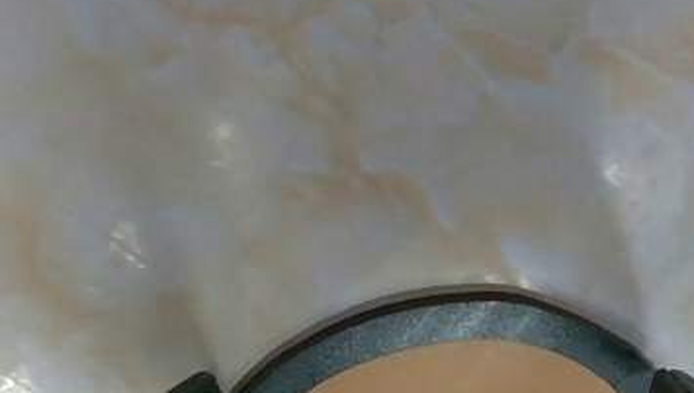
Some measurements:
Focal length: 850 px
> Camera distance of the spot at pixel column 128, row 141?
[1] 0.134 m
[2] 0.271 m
1
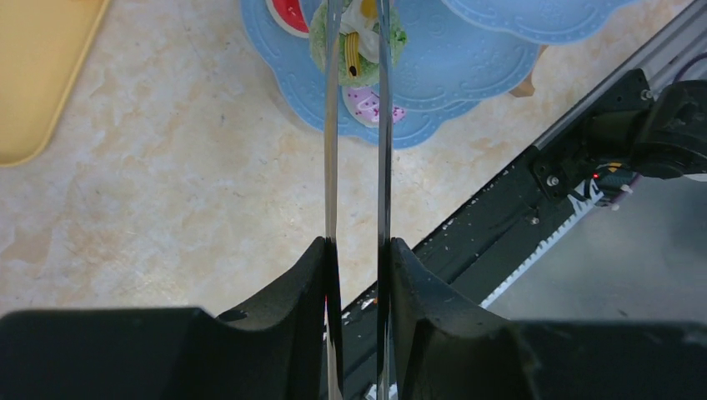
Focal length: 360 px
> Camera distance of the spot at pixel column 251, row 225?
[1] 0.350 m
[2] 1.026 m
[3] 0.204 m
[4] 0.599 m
1
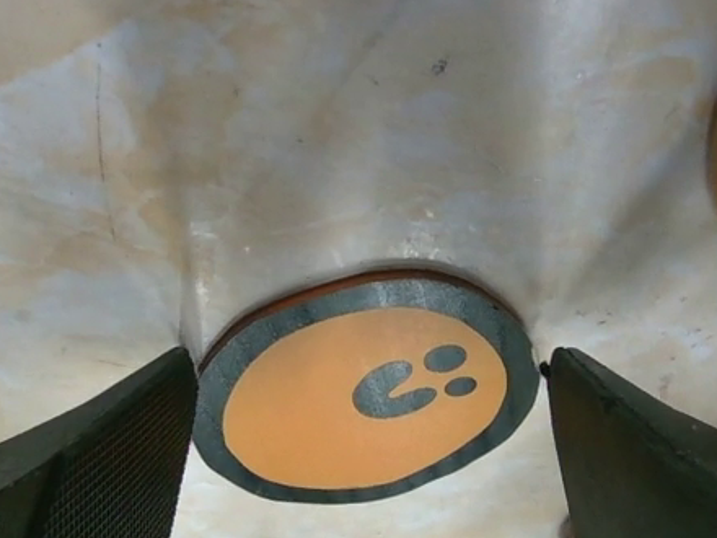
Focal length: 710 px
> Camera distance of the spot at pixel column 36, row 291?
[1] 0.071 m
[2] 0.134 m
2
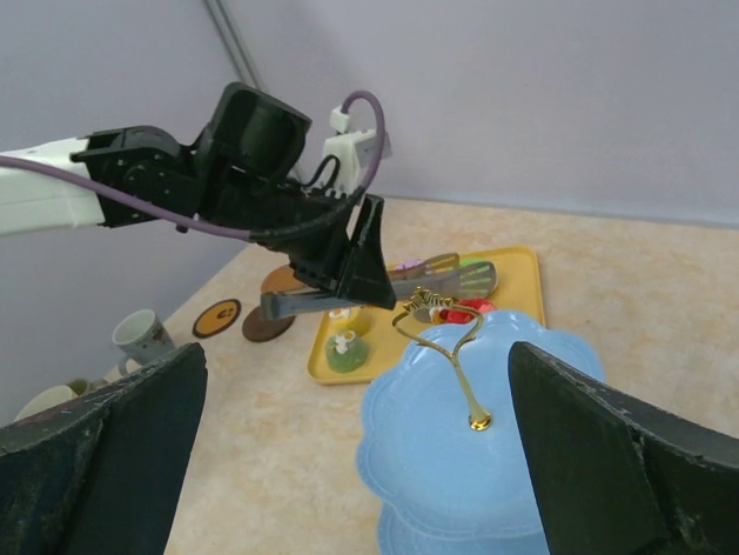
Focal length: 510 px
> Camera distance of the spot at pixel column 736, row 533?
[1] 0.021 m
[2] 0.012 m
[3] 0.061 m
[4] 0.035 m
3
